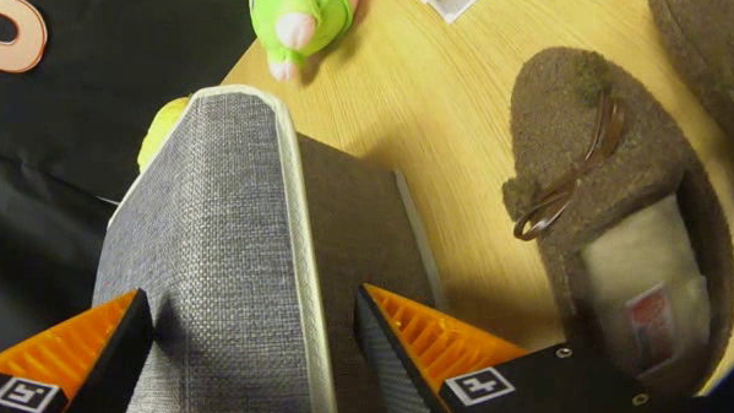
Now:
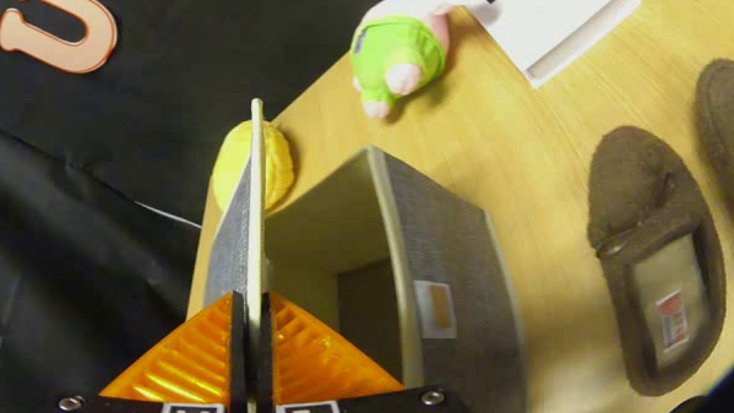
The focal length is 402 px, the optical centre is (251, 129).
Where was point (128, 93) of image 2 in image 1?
[68, 88]
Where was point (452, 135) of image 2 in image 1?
[365, 90]
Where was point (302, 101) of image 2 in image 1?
[231, 75]
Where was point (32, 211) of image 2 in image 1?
out of view
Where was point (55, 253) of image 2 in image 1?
[20, 255]
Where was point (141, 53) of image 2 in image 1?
[73, 45]
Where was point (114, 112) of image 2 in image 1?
[57, 107]
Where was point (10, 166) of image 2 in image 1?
out of view
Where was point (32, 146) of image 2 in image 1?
out of view
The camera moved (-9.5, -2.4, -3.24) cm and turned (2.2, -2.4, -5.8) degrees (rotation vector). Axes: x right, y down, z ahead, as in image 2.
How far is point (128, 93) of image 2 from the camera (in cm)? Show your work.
In image 1: (68, 88)
Lens distortion: too large to triangulate
Estimated depth ≈ 94.9 cm
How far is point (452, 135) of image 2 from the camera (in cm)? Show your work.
In image 1: (365, 90)
Lens distortion: too large to triangulate
Estimated depth ≈ 40.7 cm
